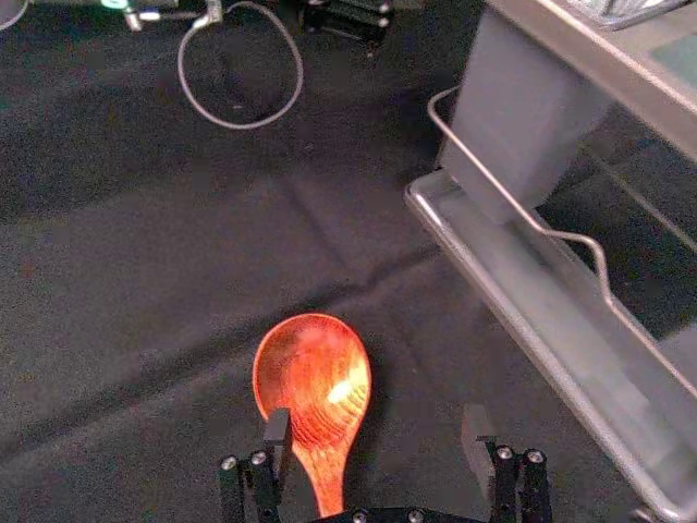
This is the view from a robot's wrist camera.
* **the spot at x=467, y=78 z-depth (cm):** 21.7
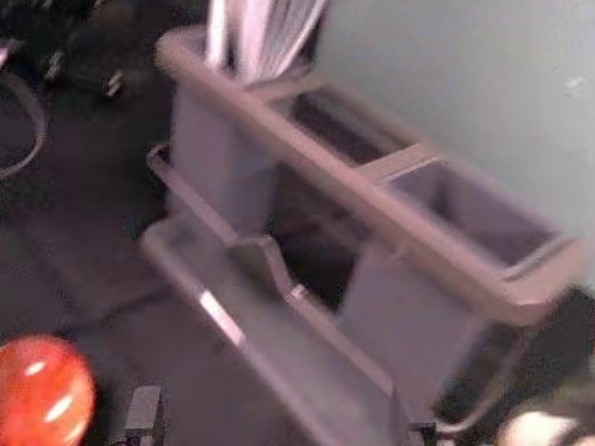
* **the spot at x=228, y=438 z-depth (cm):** 31.6
